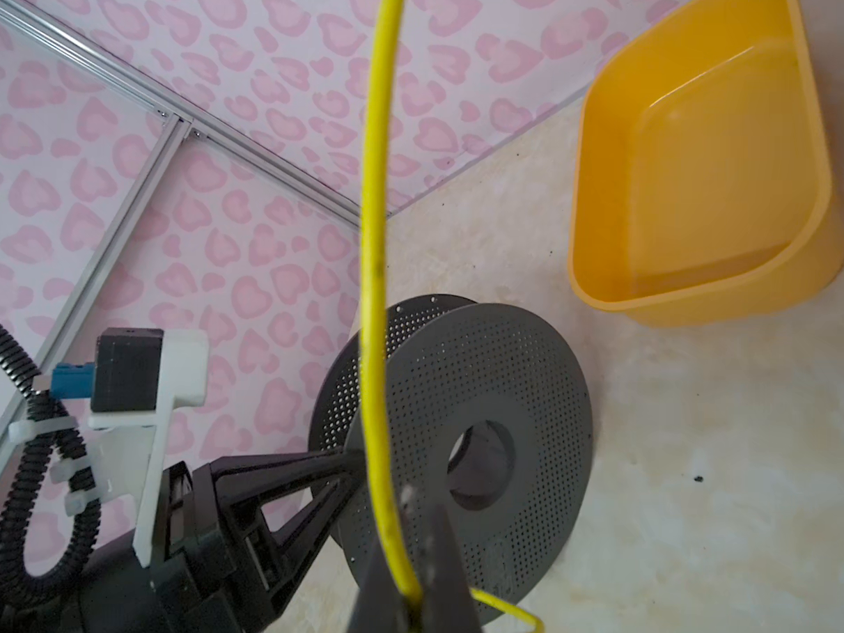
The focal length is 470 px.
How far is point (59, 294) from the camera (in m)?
0.678
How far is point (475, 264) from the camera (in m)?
0.593
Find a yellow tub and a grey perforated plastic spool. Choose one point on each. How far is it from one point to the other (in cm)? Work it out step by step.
Yellow tub: pixel (708, 227), depth: about 35.1 cm
Grey perforated plastic spool: pixel (485, 363), depth: about 29.4 cm
Gap across the image: about 19.6 cm
Depth gap = 35.1 - 29.4 = 5.7 cm
Straight-line distance = sqrt(gap across the image^2 + depth gap^2) = sqrt(19.6^2 + 5.7^2) = 20.4 cm
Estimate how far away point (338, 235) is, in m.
0.956
